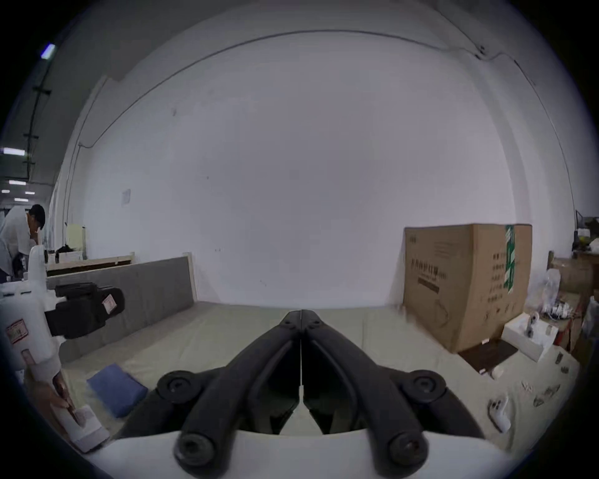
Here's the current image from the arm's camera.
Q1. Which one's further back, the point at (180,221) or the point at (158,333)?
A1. Of the point at (180,221) and the point at (158,333), the one sitting further away is the point at (180,221).

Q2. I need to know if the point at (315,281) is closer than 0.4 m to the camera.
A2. Nope

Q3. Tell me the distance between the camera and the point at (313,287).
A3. The z-distance from the camera to the point at (313,287) is 1.079 m.

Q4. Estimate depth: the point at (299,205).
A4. From the look of it, the point at (299,205) is 1.080 m from the camera.

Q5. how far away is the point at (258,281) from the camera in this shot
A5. From the viewpoint of this photo, the point at (258,281) is 1.127 m away.

